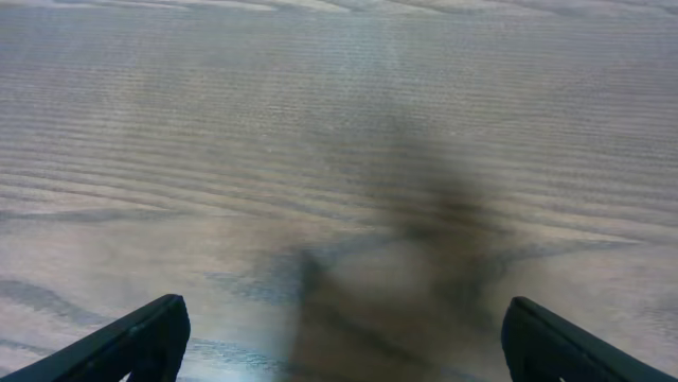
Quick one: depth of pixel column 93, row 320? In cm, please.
roughly 18.3 cm
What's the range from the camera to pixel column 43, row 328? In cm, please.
roughly 18.2 cm
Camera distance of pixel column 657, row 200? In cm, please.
roughly 19.3 cm
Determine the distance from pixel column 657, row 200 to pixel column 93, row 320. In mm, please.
roughly 319 mm
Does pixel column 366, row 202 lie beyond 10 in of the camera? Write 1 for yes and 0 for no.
0
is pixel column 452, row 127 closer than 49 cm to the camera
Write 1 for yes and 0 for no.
1
